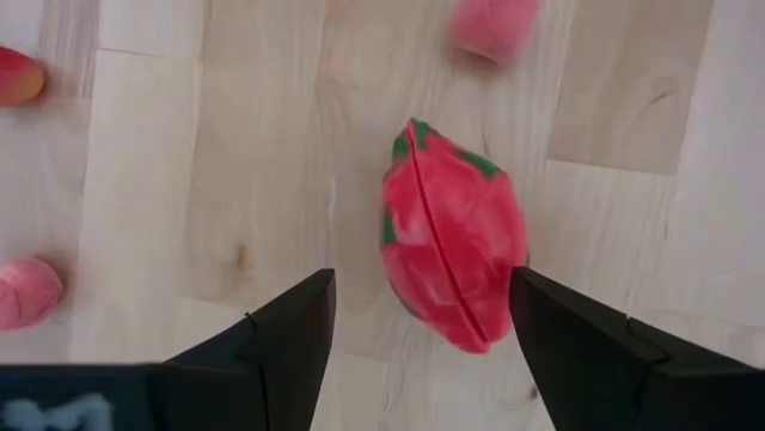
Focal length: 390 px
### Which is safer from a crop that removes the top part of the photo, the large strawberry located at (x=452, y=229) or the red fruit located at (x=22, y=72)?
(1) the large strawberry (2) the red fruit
1

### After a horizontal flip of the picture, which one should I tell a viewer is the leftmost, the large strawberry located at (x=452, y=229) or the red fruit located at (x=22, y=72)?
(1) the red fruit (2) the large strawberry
2

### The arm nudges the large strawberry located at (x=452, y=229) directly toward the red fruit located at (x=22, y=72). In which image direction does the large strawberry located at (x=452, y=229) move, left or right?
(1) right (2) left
2

